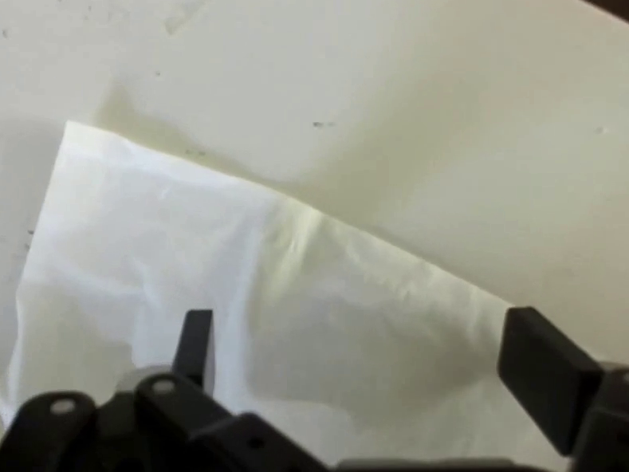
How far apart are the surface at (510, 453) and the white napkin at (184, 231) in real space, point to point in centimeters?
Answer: about 11.7 cm
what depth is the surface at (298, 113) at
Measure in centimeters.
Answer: about 16.5 cm
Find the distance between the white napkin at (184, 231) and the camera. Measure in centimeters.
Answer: about 16.8 cm
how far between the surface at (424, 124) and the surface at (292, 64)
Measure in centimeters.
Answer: about 4.0 cm
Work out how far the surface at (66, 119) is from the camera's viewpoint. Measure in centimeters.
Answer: about 16.3 cm
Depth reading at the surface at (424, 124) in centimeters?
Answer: about 16.7 cm
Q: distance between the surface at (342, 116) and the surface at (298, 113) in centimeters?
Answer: about 1.2 cm
